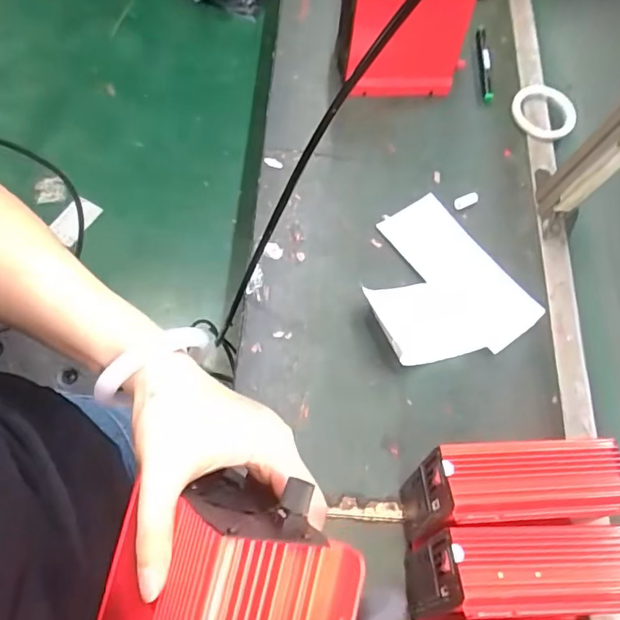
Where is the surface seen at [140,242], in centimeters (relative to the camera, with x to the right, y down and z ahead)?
(-49.1, -19.7, 147.7)

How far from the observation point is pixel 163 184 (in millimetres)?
1489

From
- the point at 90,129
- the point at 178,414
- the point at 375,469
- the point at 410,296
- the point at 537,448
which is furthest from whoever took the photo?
the point at 90,129

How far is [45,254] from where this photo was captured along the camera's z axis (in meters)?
0.32

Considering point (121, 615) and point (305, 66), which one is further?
point (305, 66)

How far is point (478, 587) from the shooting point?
398 mm

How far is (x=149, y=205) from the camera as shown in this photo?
4.895ft

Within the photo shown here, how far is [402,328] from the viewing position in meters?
0.61

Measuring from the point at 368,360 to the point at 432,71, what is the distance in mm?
437

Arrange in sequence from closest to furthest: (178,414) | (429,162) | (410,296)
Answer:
(178,414) < (410,296) < (429,162)

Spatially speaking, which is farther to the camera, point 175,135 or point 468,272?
point 175,135

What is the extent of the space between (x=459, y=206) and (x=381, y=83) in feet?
0.72

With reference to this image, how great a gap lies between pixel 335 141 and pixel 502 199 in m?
0.24

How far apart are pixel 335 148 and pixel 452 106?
19.4cm

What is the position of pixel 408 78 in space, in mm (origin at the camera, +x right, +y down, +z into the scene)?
(143, -337, 740)

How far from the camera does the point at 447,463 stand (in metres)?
0.44

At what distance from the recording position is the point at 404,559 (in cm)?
53.2

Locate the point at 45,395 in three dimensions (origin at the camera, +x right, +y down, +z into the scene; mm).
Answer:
(-195, 63, 376)

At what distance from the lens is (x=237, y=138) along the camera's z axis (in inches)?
58.74

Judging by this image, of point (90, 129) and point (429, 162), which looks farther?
point (90, 129)

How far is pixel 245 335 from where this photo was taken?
0.61m

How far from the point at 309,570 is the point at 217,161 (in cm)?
139.5

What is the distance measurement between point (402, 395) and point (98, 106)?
4.367 ft
